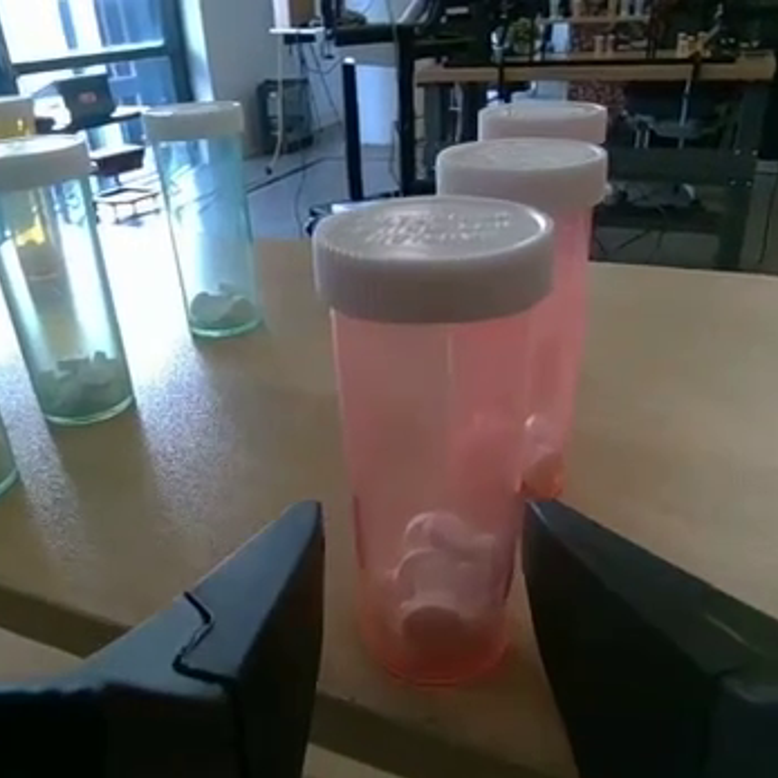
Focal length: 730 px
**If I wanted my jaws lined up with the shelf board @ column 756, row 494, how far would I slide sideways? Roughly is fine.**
Right by 6 cm

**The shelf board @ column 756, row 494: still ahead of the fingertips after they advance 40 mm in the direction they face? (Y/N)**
N

